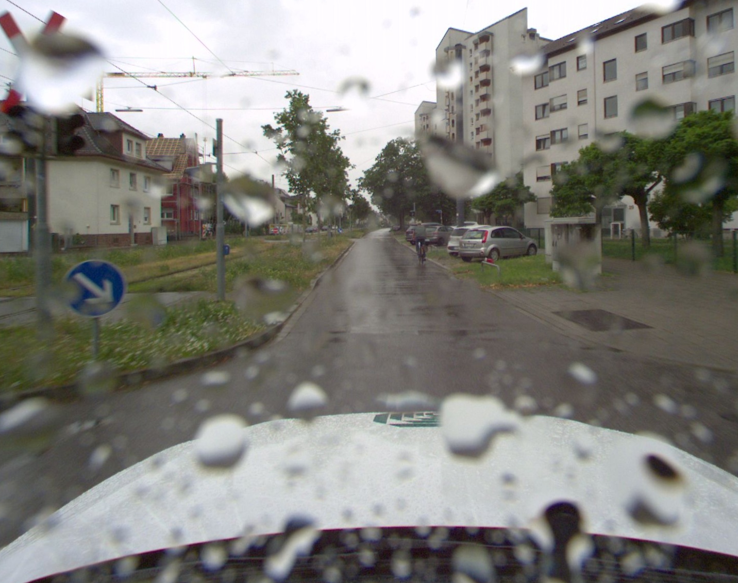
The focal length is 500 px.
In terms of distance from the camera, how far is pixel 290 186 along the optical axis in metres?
19.0

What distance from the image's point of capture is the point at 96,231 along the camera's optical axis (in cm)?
3732

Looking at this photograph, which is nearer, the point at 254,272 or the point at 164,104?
the point at 164,104

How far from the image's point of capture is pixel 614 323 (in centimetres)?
738

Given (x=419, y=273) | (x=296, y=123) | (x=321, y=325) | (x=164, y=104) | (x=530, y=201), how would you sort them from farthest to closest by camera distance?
(x=530, y=201) > (x=419, y=273) > (x=296, y=123) > (x=321, y=325) > (x=164, y=104)

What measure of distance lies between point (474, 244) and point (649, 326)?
42.6ft

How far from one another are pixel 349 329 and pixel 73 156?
3678 cm

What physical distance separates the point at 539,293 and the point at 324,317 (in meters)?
4.94

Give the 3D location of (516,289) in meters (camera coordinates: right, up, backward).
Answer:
(3.45, 0.05, -11.38)

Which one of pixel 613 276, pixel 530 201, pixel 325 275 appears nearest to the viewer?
pixel 613 276

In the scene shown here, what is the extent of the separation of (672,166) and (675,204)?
4.78 m

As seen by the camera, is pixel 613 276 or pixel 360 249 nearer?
pixel 613 276

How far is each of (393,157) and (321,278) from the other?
66.8 meters

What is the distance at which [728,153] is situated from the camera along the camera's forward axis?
14.7 meters

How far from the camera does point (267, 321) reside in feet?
24.7

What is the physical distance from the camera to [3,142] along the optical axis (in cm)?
3772

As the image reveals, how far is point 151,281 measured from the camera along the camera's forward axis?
5681 millimetres

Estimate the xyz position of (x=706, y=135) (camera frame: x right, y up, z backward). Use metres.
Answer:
(9.92, 4.46, -13.42)

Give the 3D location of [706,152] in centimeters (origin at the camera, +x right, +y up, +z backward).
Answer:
(994, 398, -1353)

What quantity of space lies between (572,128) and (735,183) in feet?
85.2

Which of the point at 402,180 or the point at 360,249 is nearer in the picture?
the point at 360,249

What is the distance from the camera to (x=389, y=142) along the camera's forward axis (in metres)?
75.9

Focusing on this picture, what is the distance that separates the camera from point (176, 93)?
17.9 ft
